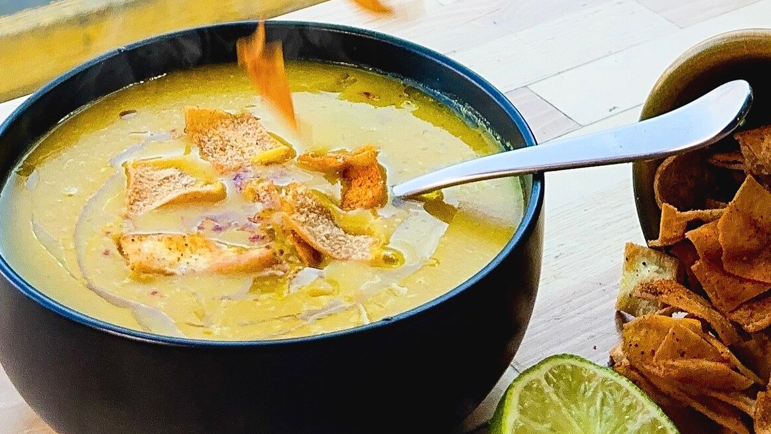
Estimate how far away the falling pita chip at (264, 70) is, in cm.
40.0
